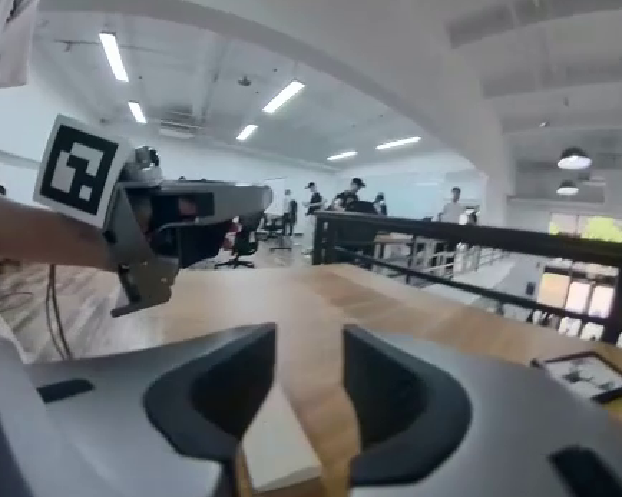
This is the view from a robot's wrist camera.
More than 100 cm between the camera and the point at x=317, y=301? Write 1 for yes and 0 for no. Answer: 0
